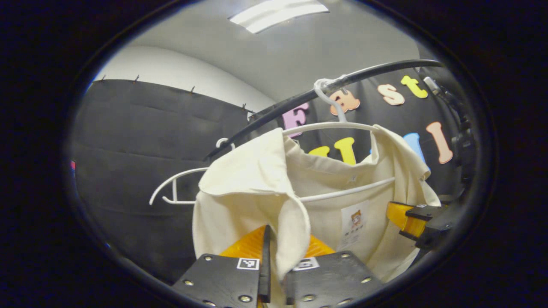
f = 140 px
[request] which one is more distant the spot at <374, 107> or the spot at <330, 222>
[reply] spot at <374, 107>
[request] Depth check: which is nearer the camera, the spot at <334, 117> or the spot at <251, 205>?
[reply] spot at <251, 205>
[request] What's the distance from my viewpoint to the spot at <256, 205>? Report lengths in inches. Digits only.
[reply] 5.2
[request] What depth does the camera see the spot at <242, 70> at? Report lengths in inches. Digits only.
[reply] 88.3
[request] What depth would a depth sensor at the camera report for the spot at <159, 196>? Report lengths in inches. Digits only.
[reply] 22.9
